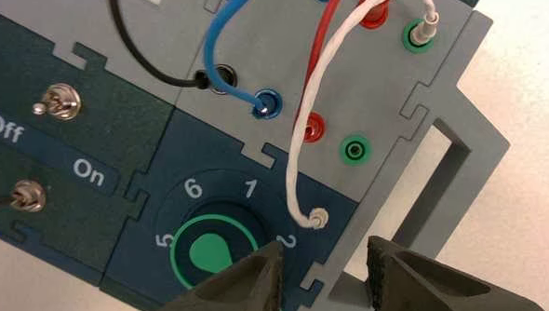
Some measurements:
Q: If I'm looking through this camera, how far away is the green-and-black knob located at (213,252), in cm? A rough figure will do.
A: Depth: 18 centimeters.
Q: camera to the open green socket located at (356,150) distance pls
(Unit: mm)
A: It's 183 millimeters away.
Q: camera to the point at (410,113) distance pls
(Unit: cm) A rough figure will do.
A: 18 centimeters from the camera.
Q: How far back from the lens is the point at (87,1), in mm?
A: Close to 189 millimeters.
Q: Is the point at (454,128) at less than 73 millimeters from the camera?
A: no
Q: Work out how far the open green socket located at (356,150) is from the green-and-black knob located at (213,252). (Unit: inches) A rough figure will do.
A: 3 inches or so.
